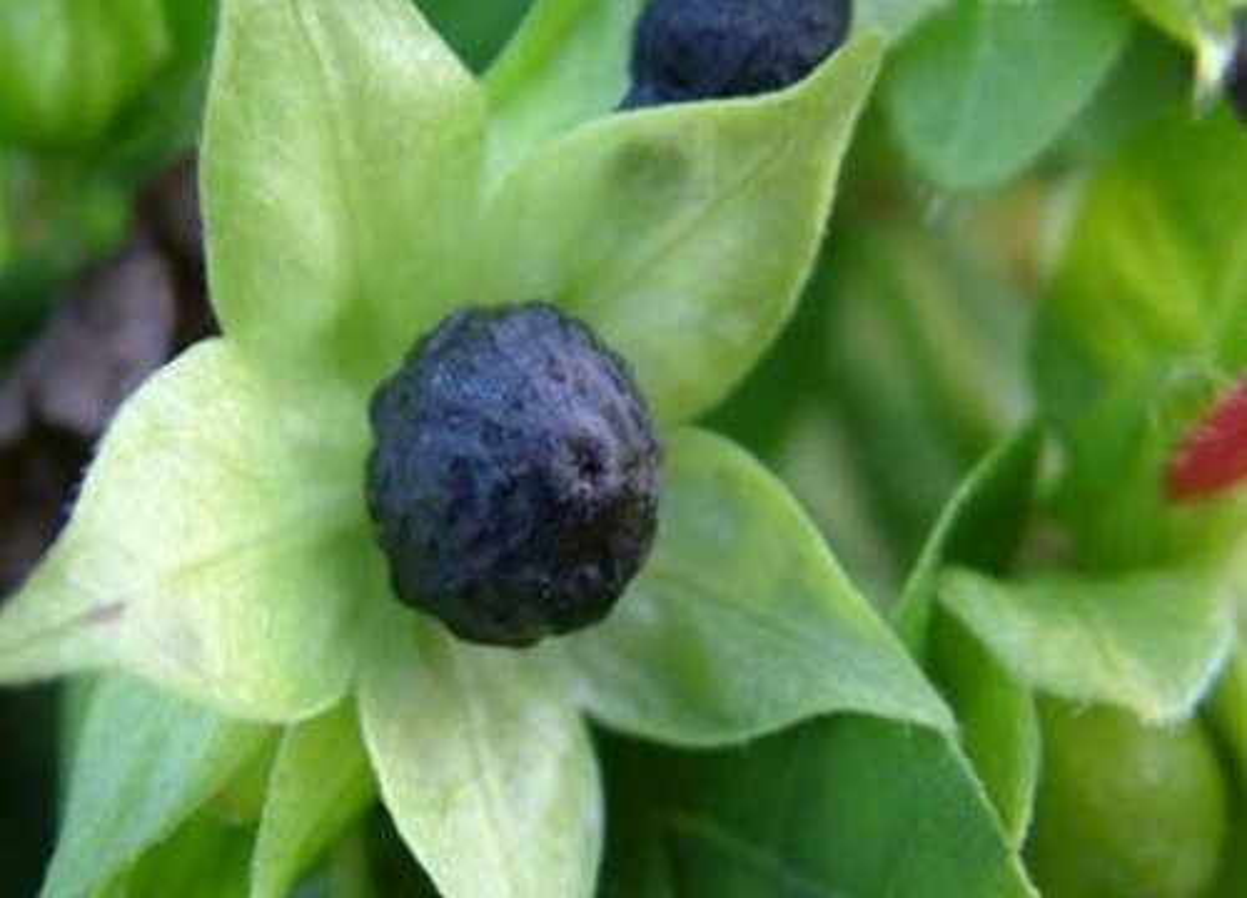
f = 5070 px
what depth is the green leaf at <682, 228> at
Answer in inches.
5.0in
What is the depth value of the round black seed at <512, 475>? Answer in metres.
0.122m
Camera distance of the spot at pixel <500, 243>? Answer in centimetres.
12.8cm
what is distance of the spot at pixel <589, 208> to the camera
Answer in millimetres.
127mm
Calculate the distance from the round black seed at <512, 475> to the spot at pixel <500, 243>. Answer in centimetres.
0.8cm
